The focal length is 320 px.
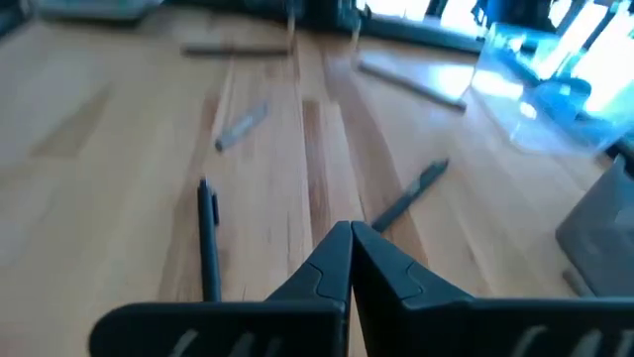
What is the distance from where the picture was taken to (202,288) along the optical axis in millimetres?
190

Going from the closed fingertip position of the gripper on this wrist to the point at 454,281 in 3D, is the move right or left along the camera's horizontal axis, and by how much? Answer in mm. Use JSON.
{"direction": "right", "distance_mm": 84}

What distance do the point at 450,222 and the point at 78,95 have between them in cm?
35.2

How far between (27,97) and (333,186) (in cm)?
27.6

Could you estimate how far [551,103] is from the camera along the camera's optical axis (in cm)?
35.4

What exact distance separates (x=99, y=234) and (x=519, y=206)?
349 millimetres

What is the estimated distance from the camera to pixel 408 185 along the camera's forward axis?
29.6 centimetres

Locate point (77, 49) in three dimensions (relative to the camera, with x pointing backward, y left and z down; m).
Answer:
(-0.345, 0.267, -0.140)

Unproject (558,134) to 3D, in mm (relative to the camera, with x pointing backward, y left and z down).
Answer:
(-372, -275, -52)

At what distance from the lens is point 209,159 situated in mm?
268

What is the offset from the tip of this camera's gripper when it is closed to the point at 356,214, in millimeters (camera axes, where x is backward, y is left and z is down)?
(-149, -16, 11)

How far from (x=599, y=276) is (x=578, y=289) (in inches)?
0.71

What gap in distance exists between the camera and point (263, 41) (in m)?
0.45

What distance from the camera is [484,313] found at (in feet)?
0.11

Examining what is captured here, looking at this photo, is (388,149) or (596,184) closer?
(596,184)

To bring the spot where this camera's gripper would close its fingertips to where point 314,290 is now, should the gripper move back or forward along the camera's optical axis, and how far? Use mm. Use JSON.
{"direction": "back", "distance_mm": 48}

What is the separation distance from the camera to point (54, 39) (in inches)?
13.77

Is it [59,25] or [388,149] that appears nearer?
[388,149]

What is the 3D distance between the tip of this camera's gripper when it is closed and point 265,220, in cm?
13.7

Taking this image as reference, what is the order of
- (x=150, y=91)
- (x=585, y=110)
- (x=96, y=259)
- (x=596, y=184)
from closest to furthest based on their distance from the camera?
(x=96, y=259) → (x=596, y=184) → (x=150, y=91) → (x=585, y=110)

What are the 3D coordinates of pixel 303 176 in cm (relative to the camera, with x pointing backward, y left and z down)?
(-27.7, 1.7, -0.2)

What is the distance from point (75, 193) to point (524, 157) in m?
0.44

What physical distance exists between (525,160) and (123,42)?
0.49 meters

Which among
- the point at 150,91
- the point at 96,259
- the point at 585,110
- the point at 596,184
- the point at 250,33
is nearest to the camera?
the point at 96,259

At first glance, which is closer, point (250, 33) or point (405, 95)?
point (405, 95)

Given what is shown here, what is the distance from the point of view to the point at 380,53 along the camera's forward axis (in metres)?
0.51

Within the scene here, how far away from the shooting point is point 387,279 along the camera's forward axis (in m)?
0.07
